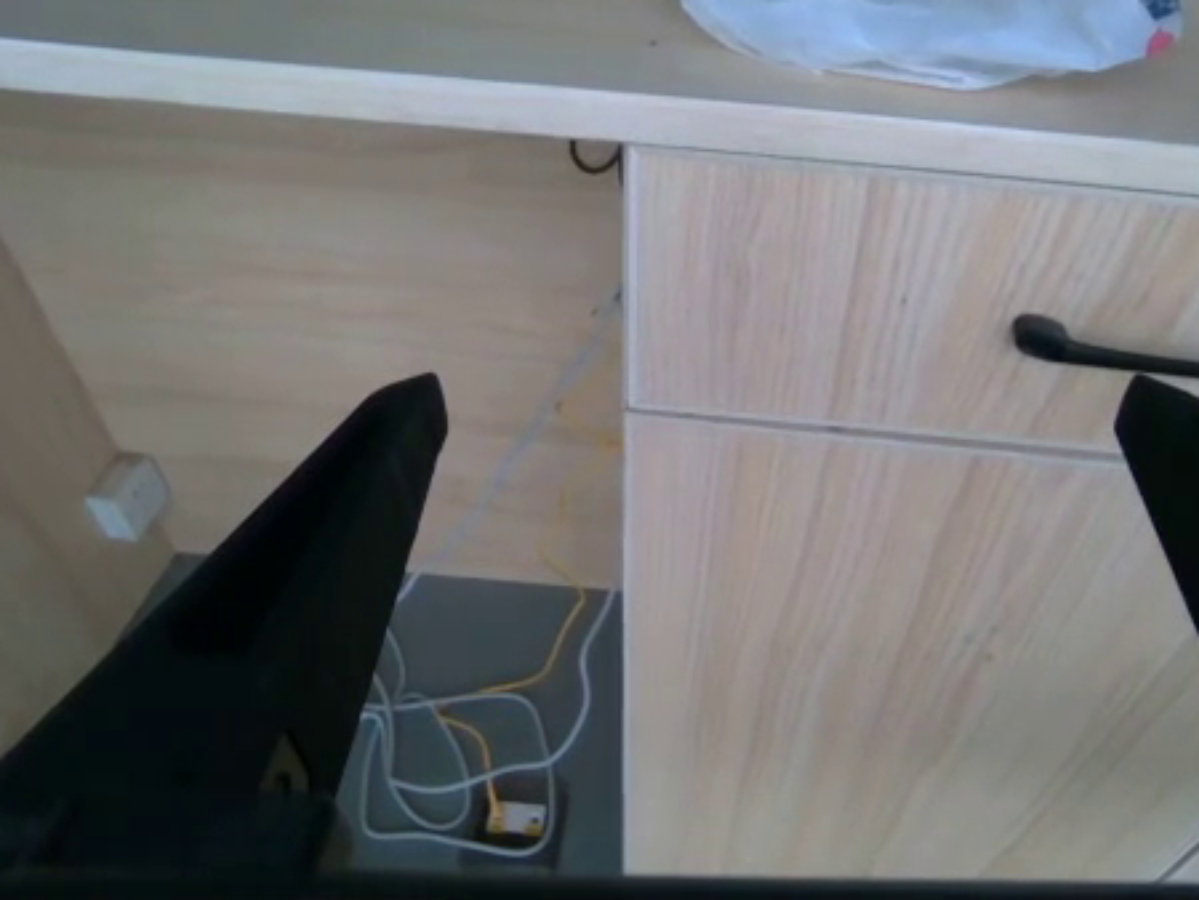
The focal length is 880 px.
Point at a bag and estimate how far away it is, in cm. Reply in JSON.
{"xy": [928, 11], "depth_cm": 31.4}
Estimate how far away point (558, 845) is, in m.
1.041
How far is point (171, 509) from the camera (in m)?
1.211
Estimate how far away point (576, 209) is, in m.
0.880
